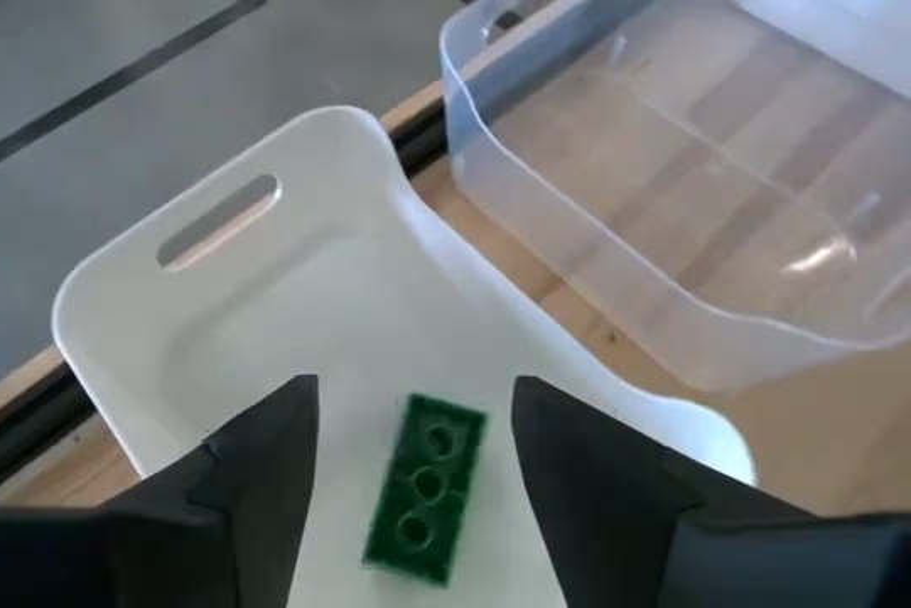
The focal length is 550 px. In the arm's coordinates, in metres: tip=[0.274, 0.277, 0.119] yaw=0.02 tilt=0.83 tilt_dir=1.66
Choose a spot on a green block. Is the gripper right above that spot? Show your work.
Green block: pixel (424, 482)
Going straight down, the gripper lands at: (424, 493)
Error right in the picture ≈ 0.000 m
Error up in the picture ≈ 0.005 m
Picture right, in the arm's axes = (cos(yaw), sin(yaw)) = (cos(0.02), sin(0.02)) = (1.000, 0.020)
Picture up, in the arm's axes = (-sin(yaw), cos(yaw)) = (-0.020, 1.000)
Move = error right × picture right + error up × picture up = 0.000 × (1.000, 0.020) + 0.005 × (-0.020, 1.000) = (0.000, 0.005) m
Goal = tip + move = (0.274, 0.277) + (0.000, 0.005) = (0.274, 0.282) m
Distance to move = √(0.000² + 0.005²) = 0.005 m
Lined up (within 0.02 m)? 0.005 < 0.02, so yes
